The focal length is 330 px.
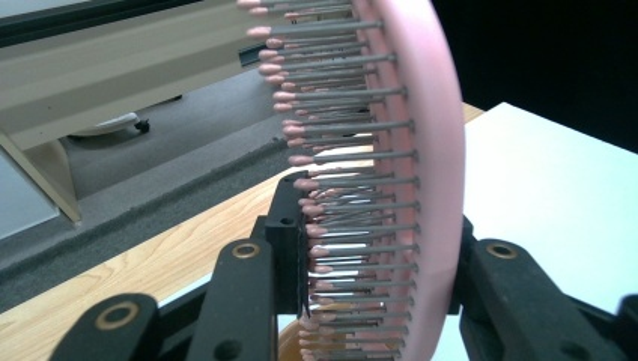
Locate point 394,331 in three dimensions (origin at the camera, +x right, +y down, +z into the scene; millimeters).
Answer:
(19, 39, 83)

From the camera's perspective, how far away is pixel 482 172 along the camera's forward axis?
347 millimetres

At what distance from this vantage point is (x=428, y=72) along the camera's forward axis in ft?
0.195

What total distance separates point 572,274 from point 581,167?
0.470 feet

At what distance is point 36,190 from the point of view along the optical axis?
108.5 cm

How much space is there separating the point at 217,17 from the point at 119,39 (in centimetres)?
33.1

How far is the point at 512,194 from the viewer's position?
0.319 meters

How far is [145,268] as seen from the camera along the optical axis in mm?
314

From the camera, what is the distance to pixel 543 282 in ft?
0.205

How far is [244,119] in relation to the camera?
1.672 m

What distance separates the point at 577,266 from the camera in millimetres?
256

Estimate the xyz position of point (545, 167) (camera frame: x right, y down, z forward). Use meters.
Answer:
(0.239, -0.014, 0.343)

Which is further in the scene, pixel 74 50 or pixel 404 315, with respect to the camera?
pixel 74 50

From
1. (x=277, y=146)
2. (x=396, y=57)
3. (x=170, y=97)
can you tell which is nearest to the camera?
(x=396, y=57)

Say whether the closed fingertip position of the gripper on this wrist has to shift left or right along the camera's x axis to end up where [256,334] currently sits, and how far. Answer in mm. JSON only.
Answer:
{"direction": "left", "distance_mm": 19}

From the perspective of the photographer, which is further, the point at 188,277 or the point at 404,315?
the point at 188,277

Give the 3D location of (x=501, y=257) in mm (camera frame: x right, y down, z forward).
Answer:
(40, 17, 71)

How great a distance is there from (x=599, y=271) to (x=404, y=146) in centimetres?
28.3

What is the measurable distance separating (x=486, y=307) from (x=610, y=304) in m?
0.252

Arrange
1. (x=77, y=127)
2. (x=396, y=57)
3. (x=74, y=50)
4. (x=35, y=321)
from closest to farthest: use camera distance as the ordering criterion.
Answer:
(x=396, y=57)
(x=35, y=321)
(x=74, y=50)
(x=77, y=127)

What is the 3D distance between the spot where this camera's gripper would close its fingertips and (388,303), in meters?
0.041

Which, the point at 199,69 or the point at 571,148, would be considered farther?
the point at 199,69

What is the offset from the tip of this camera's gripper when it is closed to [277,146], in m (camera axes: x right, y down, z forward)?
(-0.199, -0.161, 1.365)

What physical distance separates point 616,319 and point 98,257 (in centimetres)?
133.6

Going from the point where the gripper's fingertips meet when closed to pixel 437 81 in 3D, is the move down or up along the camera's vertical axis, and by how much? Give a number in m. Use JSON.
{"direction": "up", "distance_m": 0.026}

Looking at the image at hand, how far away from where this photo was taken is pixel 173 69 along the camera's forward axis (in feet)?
3.855

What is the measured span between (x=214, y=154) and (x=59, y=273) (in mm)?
703
